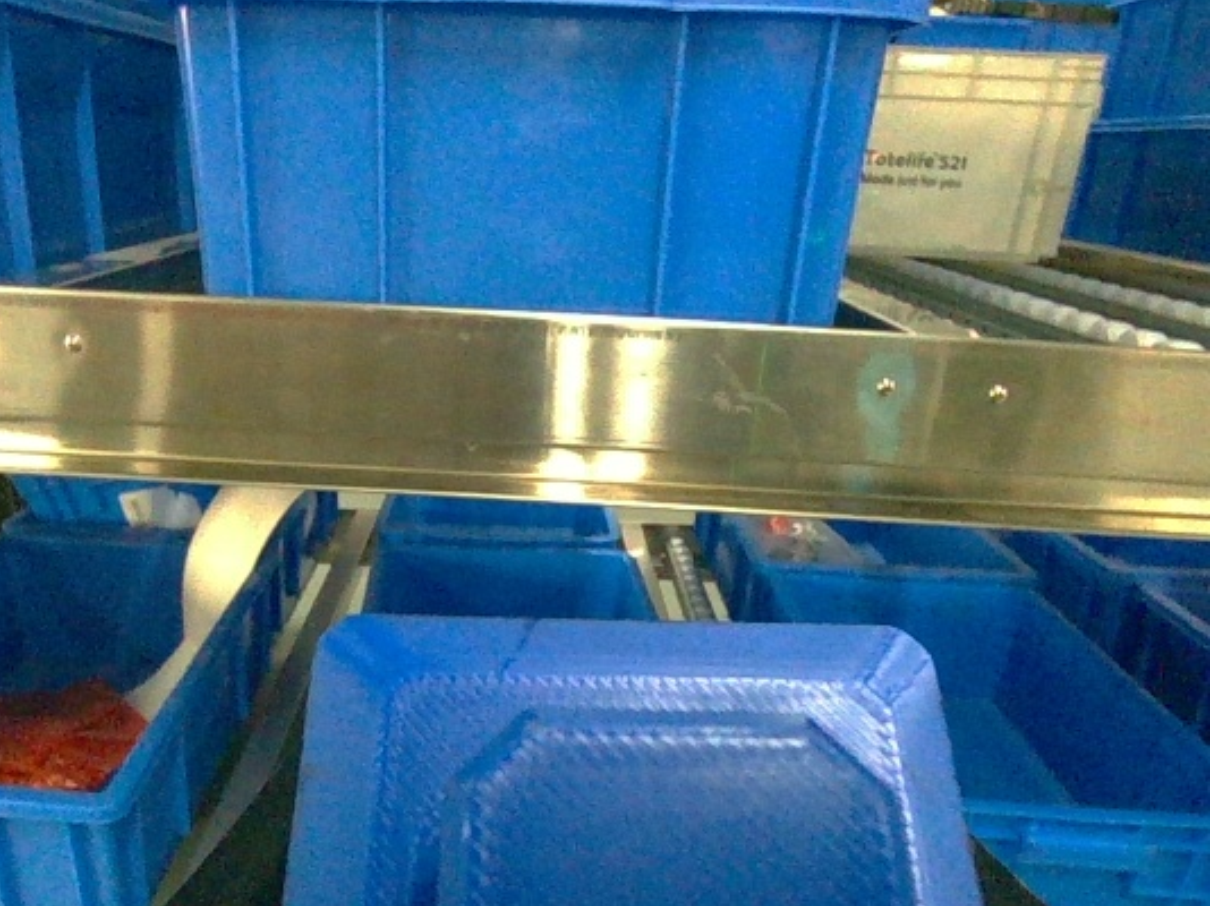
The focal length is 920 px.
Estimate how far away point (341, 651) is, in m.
0.067
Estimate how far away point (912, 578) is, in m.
1.108
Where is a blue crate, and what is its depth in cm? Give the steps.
Position in the image: (452, 186)
Edge pixels: (191, 124), (858, 155)
Size in pixels = √((858 − 191)² + (155 − 124)²) = 668 px
Physical size ≈ 31.3 cm
Depth = focal length × physical size ÷ size in pixels = 920 × 31.3 ÷ 668 = 43.1 cm
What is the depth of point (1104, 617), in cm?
119.5
